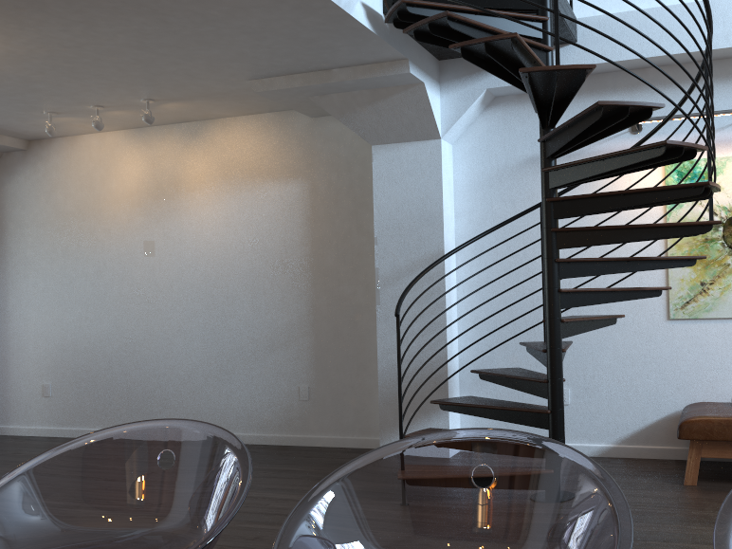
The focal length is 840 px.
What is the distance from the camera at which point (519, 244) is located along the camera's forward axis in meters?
6.74

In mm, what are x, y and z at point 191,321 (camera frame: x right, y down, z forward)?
(-1631, 444, 7947)

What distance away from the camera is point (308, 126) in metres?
7.51

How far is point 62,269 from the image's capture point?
8559 mm

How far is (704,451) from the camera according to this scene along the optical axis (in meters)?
5.35

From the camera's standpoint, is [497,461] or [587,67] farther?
[587,67]

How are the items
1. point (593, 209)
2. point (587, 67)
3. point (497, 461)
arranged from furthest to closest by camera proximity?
point (593, 209) > point (587, 67) > point (497, 461)

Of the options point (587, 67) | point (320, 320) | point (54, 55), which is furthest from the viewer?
point (320, 320)

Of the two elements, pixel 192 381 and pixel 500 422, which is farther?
pixel 192 381

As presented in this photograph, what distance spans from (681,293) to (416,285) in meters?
2.04

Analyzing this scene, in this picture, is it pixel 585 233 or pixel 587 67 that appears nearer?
pixel 587 67

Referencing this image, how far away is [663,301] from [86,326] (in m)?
5.45

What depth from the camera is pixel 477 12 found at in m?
5.01

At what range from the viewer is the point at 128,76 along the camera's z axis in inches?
252

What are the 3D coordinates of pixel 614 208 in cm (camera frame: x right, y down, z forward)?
(146, -39, 489)

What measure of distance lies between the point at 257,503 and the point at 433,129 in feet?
10.4

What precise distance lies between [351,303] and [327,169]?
1204mm

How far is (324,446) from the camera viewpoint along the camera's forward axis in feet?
24.2

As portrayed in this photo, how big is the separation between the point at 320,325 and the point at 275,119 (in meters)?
1.90

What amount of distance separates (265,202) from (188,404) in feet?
6.66

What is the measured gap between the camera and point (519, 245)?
6.74 metres

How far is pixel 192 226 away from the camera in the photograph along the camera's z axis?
7967 millimetres

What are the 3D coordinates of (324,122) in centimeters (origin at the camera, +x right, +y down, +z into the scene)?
(-36, -133, 745)
